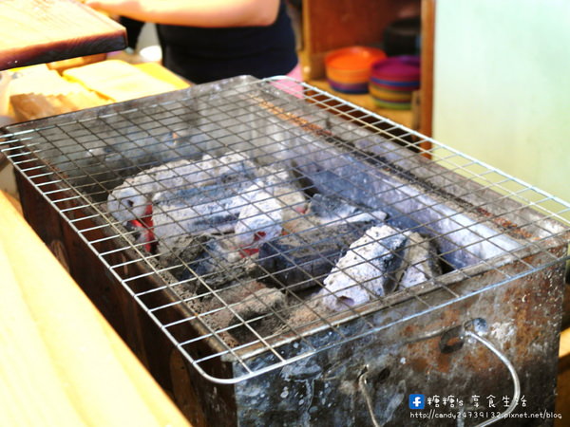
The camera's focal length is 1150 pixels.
Input: What depth would a depth sensor at the camera report for the stacked plastic bowl at pixel (351, 68)?
Output: Approximately 2.90 m.
Input: The stacked plastic bowl at pixel (351, 68) — how wide is it in reality?
Output: The stacked plastic bowl at pixel (351, 68): about 0.16 m.
